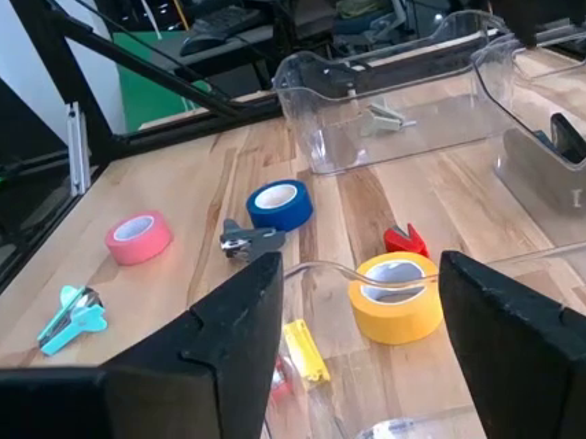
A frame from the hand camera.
Edge to edge, the blue roll at pixel (279,203) spans 5.6 cm.
Of the blue roll at pixel (279,203) and the teal staple remover, the more distant from the viewpoint is the blue roll.
The true width of the pink tape roll at pixel (139,238) is 5.8 cm.
Of the pink tape roll at pixel (139,238) and the yellow tape roll at pixel (397,314), nearest the camera position is the yellow tape roll.
